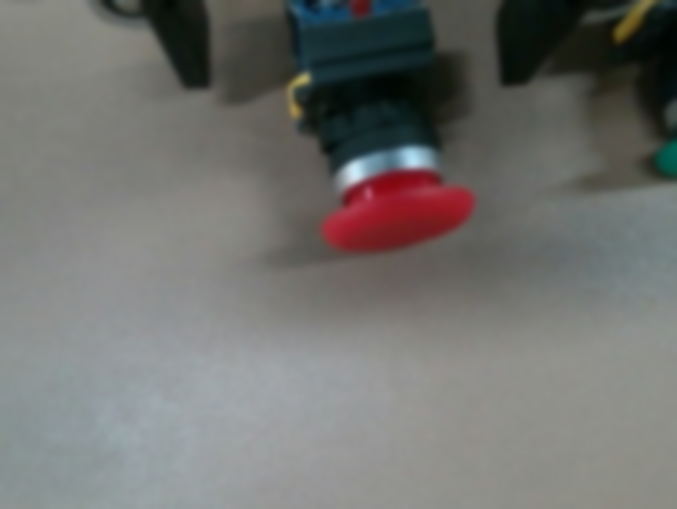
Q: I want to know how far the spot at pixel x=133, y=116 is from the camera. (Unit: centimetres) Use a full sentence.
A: The spot at pixel x=133, y=116 has a depth from the camera of 16.0 cm.
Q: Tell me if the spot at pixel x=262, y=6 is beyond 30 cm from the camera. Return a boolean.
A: false
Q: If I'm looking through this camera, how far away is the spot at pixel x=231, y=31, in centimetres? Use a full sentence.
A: From the viewpoint of this photo, the spot at pixel x=231, y=31 is 16.5 cm away.
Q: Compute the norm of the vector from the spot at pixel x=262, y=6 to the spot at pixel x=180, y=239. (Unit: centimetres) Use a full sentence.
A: The spot at pixel x=180, y=239 lies at a distance from the spot at pixel x=262, y=6 of about 7.6 cm.
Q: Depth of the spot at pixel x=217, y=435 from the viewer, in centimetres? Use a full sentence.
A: The camera depth at the spot at pixel x=217, y=435 is 14.7 cm.
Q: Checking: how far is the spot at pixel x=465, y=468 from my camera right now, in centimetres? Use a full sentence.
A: The estimated depth of the spot at pixel x=465, y=468 from the camera is 14.7 cm.
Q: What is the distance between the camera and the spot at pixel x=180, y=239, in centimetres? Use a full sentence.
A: In camera coordinates, the spot at pixel x=180, y=239 has a depth of 15.5 cm.
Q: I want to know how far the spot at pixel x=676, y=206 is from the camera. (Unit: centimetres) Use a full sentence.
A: The spot at pixel x=676, y=206 lies at roughly 15.9 cm from the camera.
